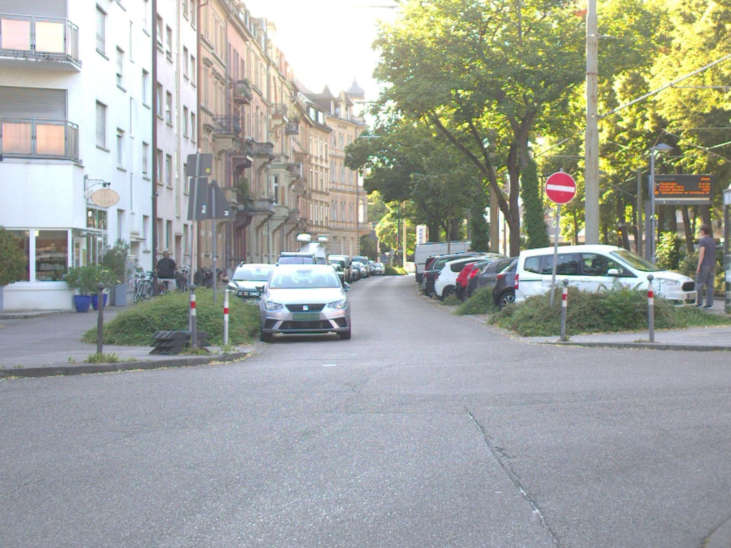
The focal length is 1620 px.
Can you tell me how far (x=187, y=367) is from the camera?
22010 millimetres

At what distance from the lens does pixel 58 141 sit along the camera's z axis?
47.1 m

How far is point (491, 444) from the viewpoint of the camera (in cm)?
1205

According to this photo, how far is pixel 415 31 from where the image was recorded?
5239 cm

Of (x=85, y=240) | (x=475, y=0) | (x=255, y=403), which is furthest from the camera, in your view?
(x=475, y=0)

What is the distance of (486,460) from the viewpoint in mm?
11267

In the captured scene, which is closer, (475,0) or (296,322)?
(296,322)

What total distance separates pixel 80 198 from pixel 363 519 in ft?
125

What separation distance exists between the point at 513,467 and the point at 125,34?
43963mm

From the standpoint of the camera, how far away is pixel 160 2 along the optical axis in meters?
62.7

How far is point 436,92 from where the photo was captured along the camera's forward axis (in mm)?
49542

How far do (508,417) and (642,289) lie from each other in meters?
15.3

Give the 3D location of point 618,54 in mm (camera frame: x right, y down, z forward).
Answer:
(7896, -6790, 50310)

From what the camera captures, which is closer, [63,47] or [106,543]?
[106,543]

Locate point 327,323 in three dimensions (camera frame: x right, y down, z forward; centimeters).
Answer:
(-71, 91, 3030)

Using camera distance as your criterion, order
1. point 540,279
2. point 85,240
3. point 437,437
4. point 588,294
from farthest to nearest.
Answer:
point 85,240 → point 540,279 → point 588,294 → point 437,437

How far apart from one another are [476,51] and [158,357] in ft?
98.6

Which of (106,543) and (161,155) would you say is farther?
(161,155)

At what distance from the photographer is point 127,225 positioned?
174ft

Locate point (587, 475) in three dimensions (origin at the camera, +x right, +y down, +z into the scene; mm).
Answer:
(1459, 1315, 10617)

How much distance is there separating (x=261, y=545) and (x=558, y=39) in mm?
44245

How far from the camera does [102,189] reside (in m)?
48.6

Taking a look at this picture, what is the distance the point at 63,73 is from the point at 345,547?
40666 mm
